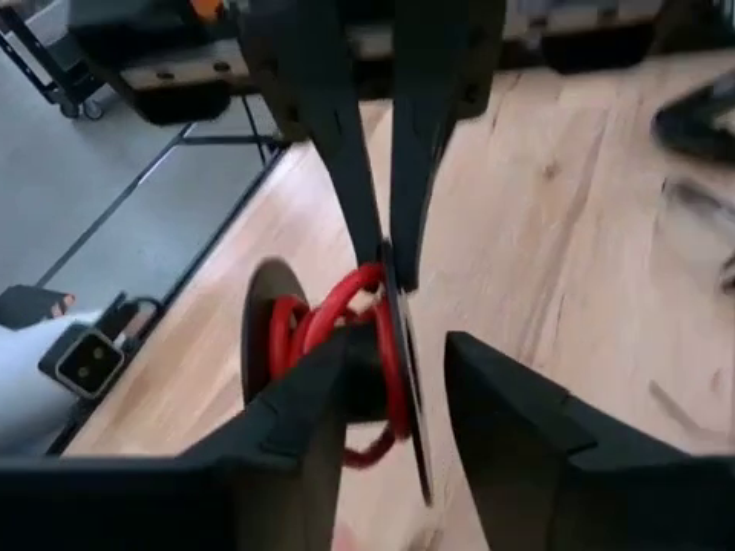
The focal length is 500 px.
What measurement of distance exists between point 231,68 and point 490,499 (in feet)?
0.479

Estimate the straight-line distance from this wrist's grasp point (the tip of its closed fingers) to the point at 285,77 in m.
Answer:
0.084

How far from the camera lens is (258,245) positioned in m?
0.458

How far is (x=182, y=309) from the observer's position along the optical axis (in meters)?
0.434

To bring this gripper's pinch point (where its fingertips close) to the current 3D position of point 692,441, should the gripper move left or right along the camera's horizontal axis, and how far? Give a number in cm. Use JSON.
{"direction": "right", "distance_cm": 15.1}

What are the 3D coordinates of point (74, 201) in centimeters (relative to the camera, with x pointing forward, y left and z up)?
(249.1, 152.2, 38.5)

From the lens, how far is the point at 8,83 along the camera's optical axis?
4.200 m

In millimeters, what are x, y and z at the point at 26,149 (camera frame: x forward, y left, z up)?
(3234, 2315, 858)

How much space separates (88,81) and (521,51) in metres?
3.432

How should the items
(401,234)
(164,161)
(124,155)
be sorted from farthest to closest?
(124,155), (164,161), (401,234)

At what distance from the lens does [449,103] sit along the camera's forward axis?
134mm

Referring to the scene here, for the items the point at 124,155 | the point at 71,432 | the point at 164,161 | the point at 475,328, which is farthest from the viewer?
the point at 124,155

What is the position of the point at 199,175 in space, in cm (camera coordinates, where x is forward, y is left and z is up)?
(223.5, 76.9, 46.0)

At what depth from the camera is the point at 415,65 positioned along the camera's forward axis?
0.438 ft

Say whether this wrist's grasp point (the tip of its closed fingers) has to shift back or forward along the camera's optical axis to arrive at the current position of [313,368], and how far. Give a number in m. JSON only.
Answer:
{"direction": "back", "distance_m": 0.026}

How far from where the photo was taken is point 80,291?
76.46 inches

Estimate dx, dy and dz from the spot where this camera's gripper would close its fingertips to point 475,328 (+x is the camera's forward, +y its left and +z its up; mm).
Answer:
(216, -64, -17)

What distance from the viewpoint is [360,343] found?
0.114 m

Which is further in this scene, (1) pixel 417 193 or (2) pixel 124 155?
(2) pixel 124 155

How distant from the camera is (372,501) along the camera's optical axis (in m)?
0.275

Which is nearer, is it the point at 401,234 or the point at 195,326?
the point at 401,234

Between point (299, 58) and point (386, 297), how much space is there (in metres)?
0.070

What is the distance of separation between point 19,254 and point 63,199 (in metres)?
0.390

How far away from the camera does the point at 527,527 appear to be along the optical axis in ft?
0.229

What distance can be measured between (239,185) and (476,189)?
5.864 feet

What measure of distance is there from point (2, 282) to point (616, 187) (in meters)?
2.611

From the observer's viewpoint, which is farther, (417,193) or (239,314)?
(239,314)
